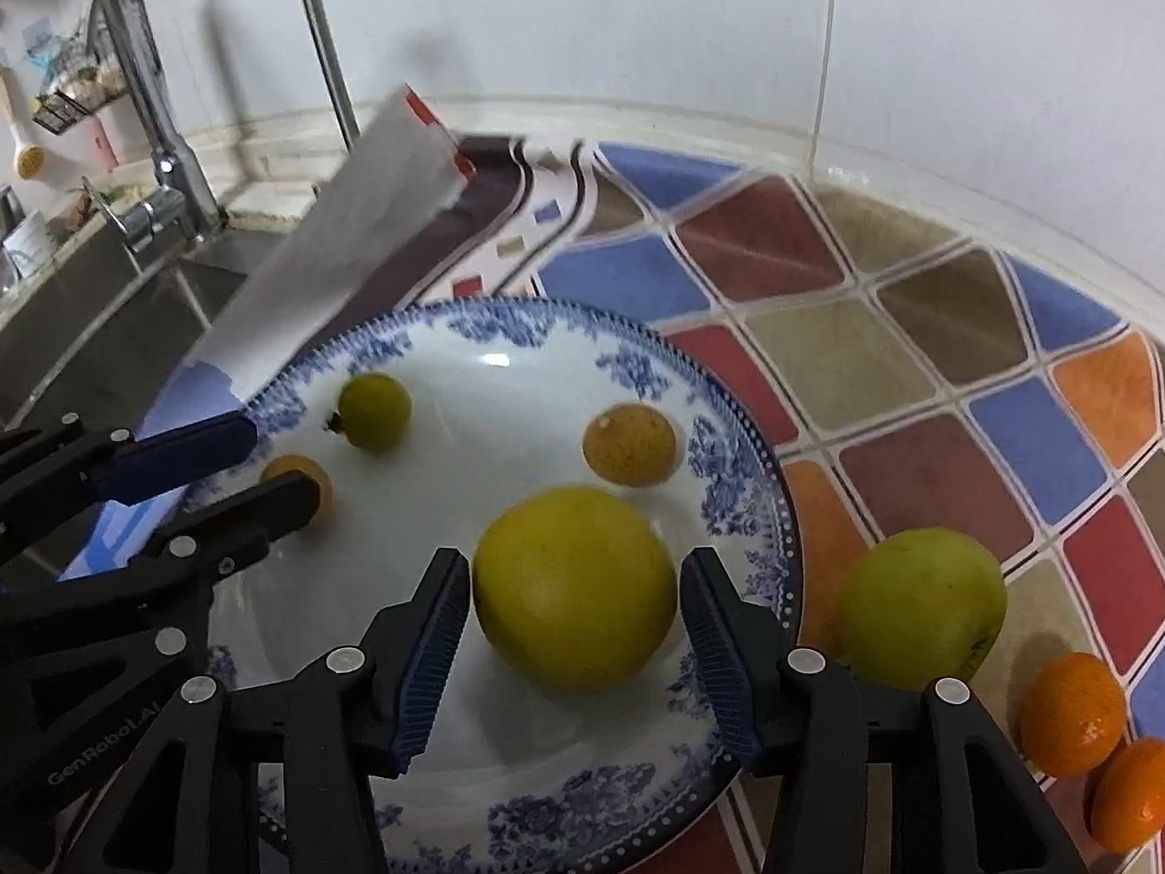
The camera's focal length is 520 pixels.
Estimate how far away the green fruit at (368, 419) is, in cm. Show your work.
Actual size ≈ 2.7 cm
Edge pixels: (355, 445), (390, 376)
Apparent size = √((390 − 355)² + (445 − 376)²) = 77 px
Distance = focal length × actual size / apparent size = 520 × 2.7 / 77 = 18.2 cm
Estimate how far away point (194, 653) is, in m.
0.077
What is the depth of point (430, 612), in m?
0.091
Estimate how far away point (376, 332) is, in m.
0.216
